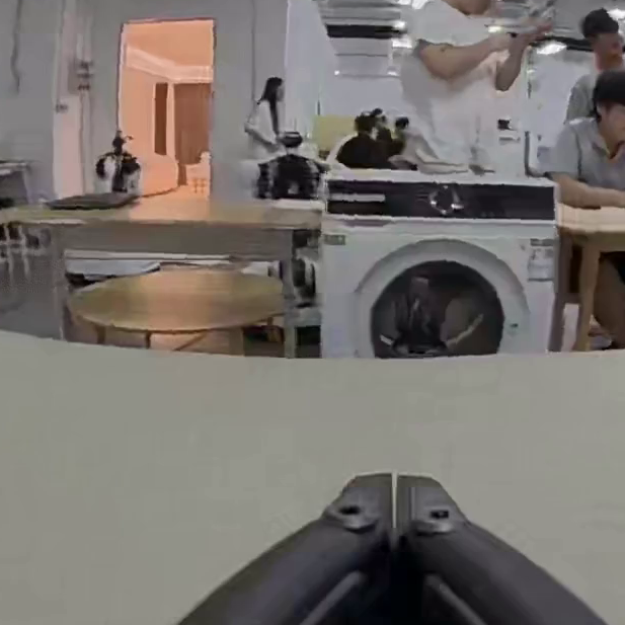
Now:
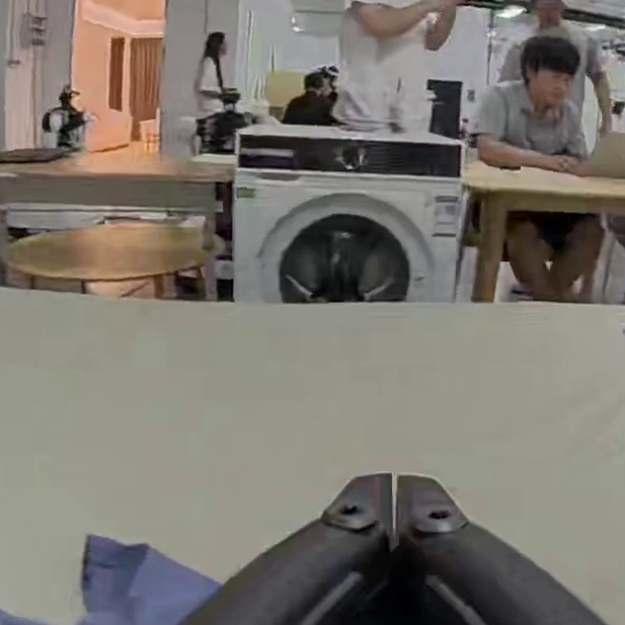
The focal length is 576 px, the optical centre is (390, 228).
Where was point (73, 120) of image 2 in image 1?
[127, 165]
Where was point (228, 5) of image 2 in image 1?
[273, 49]
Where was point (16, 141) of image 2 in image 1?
[66, 185]
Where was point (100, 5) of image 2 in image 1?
[144, 51]
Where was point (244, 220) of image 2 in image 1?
[332, 268]
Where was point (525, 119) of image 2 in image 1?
[597, 156]
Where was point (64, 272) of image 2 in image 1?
[134, 323]
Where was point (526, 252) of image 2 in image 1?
[606, 294]
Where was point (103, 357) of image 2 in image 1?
[220, 426]
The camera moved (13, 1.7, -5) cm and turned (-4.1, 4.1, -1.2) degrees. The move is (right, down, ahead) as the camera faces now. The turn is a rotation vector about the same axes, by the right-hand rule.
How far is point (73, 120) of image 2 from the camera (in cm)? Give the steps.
Match in image 1: (127, 165)
Lens distortion: too large to triangulate
Depth ≈ 332.8 cm
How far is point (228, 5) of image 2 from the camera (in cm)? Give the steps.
Match in image 1: (273, 49)
Lens distortion: too large to triangulate
Depth ≈ 583.1 cm
